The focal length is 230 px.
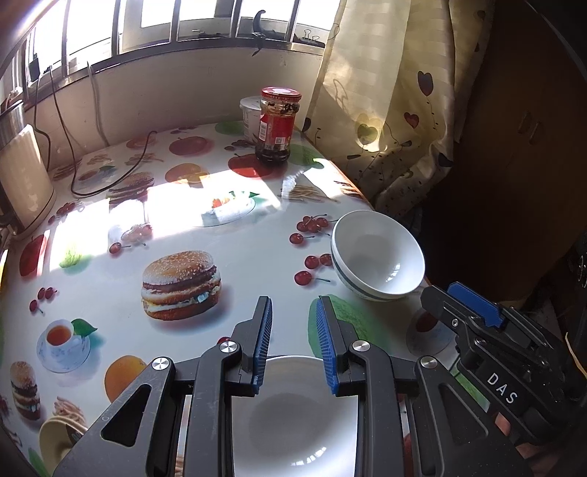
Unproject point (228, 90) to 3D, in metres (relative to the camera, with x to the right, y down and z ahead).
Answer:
(-0.156, -0.380, 0.439)

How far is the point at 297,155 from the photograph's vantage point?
0.430m

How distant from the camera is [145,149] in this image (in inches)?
13.96

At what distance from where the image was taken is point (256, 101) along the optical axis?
39.0 cm

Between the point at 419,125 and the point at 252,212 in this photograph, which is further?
the point at 419,125

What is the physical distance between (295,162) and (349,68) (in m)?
0.273

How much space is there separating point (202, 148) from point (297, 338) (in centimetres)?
39.0

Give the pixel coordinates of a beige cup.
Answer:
(61, 442)

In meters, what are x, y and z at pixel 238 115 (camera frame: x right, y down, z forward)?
(-0.140, -0.341, 0.504)

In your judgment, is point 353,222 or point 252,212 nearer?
point 353,222

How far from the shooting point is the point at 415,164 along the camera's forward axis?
501 millimetres

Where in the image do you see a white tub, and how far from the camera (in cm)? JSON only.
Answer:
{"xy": [251, 116], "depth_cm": 37.6}

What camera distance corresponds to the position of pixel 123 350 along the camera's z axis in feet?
0.535

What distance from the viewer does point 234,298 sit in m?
0.228

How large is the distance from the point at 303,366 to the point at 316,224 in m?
0.211

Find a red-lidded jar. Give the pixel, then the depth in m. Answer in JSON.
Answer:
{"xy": [277, 125], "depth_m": 0.331}

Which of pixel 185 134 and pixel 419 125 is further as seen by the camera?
pixel 419 125

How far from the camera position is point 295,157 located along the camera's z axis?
0.423 meters

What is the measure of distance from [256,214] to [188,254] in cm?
10.8

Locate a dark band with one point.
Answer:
[349,283]

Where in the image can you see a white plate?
(294, 418)

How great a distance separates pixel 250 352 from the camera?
0.076 meters
